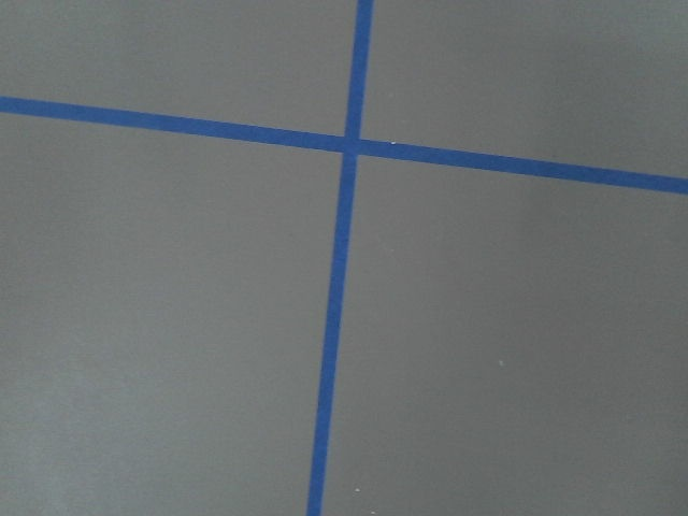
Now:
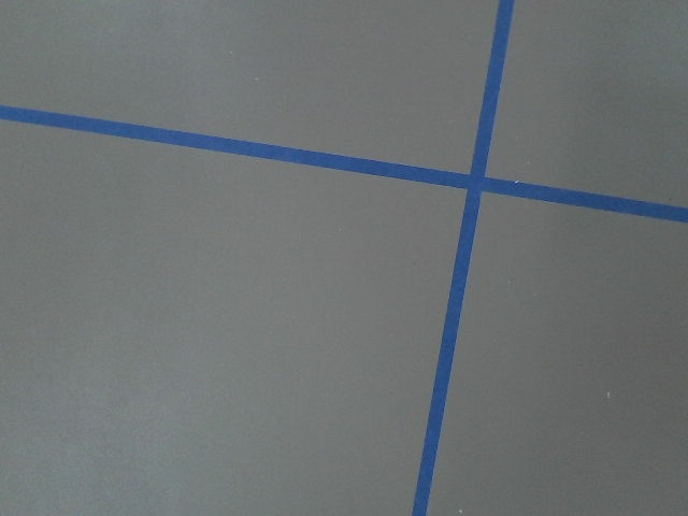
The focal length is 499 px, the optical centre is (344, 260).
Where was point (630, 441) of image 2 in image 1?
[525, 406]
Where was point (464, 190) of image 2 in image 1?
[341, 154]
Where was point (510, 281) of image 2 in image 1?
[392, 248]
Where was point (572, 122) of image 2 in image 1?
[447, 76]
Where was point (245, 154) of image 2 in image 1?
[100, 126]
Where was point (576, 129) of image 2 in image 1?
[452, 84]
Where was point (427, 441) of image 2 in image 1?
[318, 420]
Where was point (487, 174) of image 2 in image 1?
[362, 136]
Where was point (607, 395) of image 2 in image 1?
[499, 360]
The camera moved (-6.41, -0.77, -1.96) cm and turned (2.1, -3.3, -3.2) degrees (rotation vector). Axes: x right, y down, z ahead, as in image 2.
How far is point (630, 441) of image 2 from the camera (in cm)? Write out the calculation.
In image 1: (525, 406)
Lens distortion: small
Corrected for the turn = (525, 406) rotated by (-2.1, 3.3, 3.2) degrees = (551, 441)
Shift in x = 551 - 630 = -79 px
Pixels from centre = 551 - 344 = 207 px
Depth = (focal length * move right - pixels from centre * move ahead) / shift = (499 * (-6.41) - 207 * (-1.96)) / (-79) = (-3198.59 - (-405.72)) / (-79) = -2792.87 / (-79) = 35.4 cm
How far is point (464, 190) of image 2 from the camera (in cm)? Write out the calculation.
In image 1: (341, 154)
Lens distortion: small
Corrected for the turn = (341, 154) rotated by (-2.1, 3.3, 3.2) degrees = (375, 174)
Shift in x = 375 - 464 = -89 px
Pixels from centre = 375 - 344 = 31 px
Depth = (focal length * move right - pixels from centre * move ahead) / shift = (499 * (-6.41) - 31 * (-1.96)) / (-89) = (-3198.59 - (-60.76)) / (-89) = -3137.83 / (-89) = 35.3 cm
